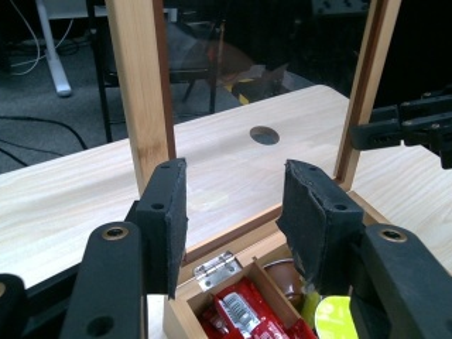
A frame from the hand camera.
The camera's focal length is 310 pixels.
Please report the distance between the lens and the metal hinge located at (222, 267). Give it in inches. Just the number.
9.8

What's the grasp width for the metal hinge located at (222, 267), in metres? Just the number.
0.018

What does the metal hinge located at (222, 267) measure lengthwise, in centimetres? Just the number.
3.4

